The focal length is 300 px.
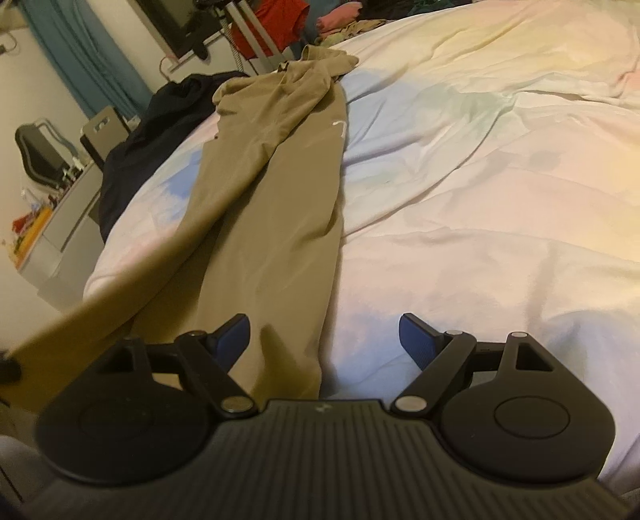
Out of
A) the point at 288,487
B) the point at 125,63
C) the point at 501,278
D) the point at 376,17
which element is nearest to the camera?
the point at 288,487

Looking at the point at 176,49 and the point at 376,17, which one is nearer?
the point at 376,17

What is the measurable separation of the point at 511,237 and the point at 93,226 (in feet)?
4.766

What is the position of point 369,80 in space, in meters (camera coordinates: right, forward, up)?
(0.062, 0.368, 0.238)

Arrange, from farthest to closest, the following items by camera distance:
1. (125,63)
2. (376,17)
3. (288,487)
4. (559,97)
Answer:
(125,63) → (376,17) → (559,97) → (288,487)

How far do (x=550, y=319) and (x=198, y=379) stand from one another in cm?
16.0

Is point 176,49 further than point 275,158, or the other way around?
point 176,49

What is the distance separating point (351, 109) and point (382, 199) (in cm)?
17.8

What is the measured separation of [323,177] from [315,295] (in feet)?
0.390

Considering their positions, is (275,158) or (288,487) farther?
(275,158)

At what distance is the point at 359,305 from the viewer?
0.622ft

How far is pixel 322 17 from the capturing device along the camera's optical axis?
42.71 inches

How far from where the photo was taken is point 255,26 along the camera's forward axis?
3.167ft

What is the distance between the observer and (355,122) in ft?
1.069

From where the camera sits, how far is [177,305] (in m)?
0.211

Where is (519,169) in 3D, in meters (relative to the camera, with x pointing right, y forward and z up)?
(0.145, 0.183, 0.060)

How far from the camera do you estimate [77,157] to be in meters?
1.316

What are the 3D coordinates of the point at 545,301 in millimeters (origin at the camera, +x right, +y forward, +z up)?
(119, 128, -28)

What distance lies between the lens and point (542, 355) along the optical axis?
0.067m

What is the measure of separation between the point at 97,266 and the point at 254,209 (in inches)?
15.70

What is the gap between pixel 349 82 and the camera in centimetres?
38.3

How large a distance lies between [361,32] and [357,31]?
13mm

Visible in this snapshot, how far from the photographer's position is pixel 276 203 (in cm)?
25.8
